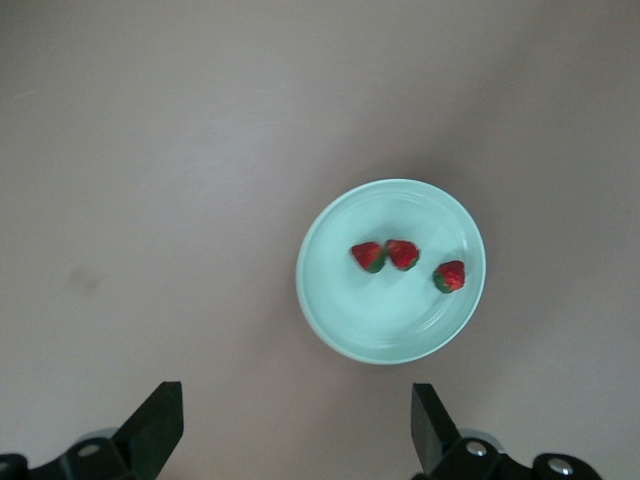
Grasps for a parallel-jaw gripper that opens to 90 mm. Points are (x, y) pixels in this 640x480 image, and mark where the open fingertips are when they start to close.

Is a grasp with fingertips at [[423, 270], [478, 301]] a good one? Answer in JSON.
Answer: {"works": true}

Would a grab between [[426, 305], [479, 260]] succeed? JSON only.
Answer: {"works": false, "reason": "off_balance"}

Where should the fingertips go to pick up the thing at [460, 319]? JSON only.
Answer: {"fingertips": [[420, 275], [487, 276]]}

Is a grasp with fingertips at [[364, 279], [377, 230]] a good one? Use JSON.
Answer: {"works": true}

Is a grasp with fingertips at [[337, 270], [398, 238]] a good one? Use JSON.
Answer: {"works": false, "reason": "blocked"}

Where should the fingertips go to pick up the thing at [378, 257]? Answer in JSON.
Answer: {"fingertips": [[361, 231], [377, 280]]}

